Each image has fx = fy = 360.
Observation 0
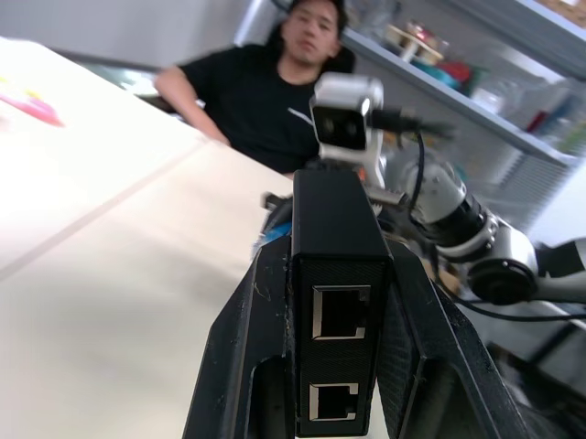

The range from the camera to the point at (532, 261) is 35 cm.
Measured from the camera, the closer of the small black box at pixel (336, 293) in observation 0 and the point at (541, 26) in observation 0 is the small black box at pixel (336, 293) in observation 0.
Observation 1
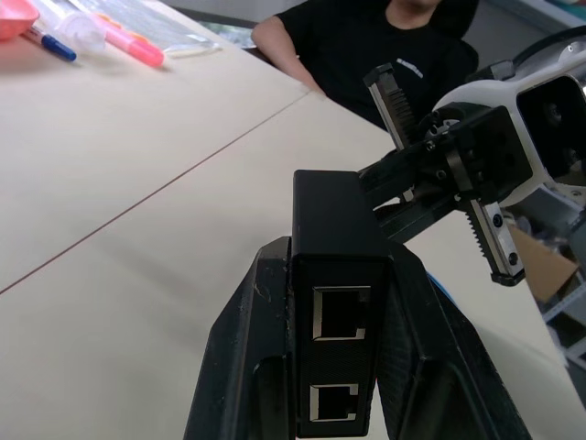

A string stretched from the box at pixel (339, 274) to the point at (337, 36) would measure 100 cm.
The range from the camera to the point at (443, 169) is 16 cm.
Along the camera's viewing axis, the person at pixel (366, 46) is 92 cm out.
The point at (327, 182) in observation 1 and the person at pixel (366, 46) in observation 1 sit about 94 cm from each other.
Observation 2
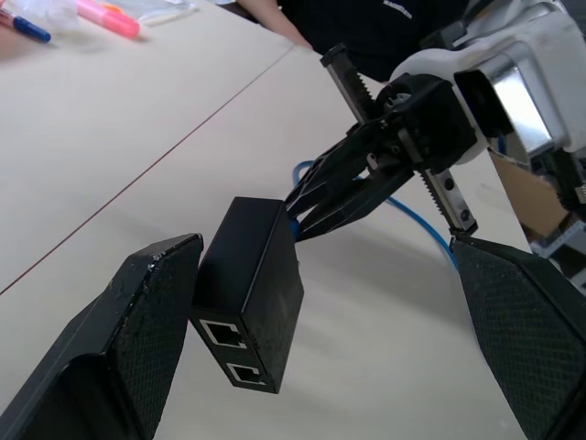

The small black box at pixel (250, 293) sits 10 cm from the camera.
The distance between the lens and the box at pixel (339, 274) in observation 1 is 7 cm.
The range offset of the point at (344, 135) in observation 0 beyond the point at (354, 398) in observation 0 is 17 cm.
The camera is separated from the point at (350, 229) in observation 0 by 8 cm.
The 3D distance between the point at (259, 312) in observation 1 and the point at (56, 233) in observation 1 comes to 18 cm.
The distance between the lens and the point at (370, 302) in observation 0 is 7 cm.
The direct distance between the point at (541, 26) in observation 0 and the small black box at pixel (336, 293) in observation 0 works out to 142 cm.
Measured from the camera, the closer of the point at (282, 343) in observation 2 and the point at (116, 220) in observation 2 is the point at (282, 343) in observation 2.
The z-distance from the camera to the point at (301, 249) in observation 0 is 7 cm.
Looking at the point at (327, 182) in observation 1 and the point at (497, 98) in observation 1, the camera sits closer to the point at (327, 182) in observation 1.
